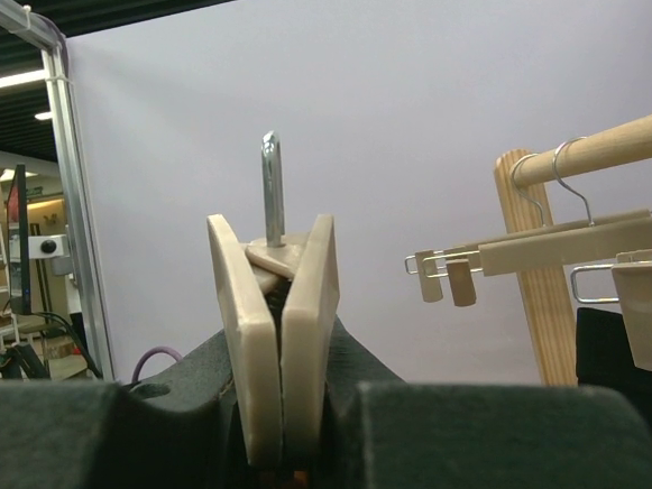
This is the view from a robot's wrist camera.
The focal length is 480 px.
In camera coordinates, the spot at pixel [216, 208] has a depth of 79cm.
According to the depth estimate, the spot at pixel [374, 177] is 77cm from the camera.
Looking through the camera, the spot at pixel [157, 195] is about 80cm away.
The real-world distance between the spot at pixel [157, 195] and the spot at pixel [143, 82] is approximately 19cm.
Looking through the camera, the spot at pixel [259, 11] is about 77cm away.
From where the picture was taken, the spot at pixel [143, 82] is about 79cm away.
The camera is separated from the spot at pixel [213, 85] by 78cm.
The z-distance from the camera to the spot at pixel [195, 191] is 79cm.
